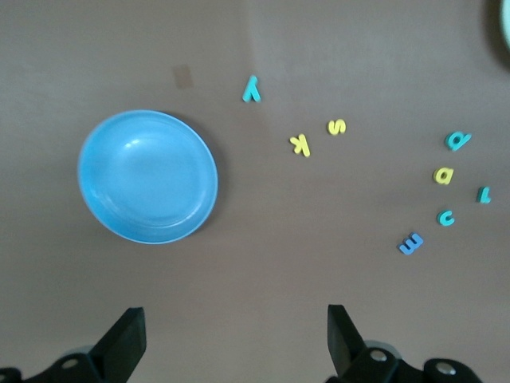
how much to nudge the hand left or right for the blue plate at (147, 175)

15.4 cm to the left

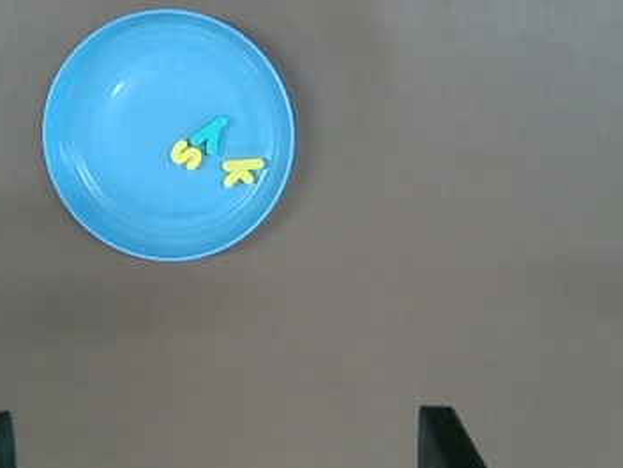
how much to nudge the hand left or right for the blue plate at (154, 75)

7.7 cm to the left

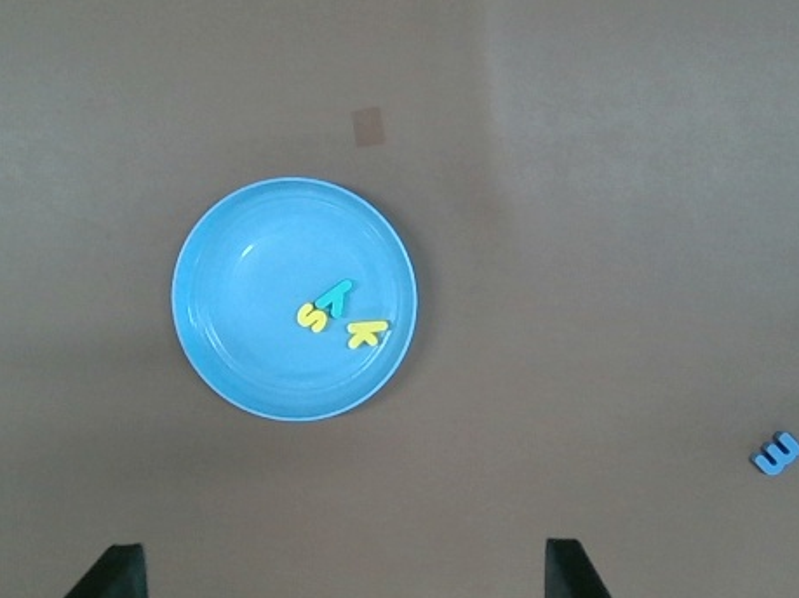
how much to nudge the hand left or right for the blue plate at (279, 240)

8.3 cm to the left

